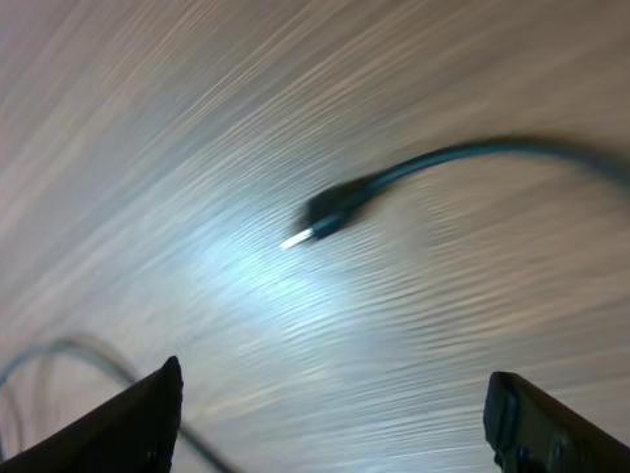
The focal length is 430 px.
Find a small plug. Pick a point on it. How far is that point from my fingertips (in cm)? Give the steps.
Where the fingertips would meet: at (338, 391), depth ≈ 9.5 cm
Small plug: at (334, 205), depth ≈ 20.6 cm
Ahead = object depth − fingertip depth = 20.6 − 9.5 = 11.1 cm
Right of the fingertips ≈ -0.3 cm
Down from the fingertips ≈ -4.9 cm
Straight-line distance = √(ahead² + right² + down²) = √(11.1² + (-0.3)² + (-4.9)²) = 12.1 cm
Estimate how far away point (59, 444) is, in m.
0.061
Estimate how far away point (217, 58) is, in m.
0.225
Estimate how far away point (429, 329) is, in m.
0.193
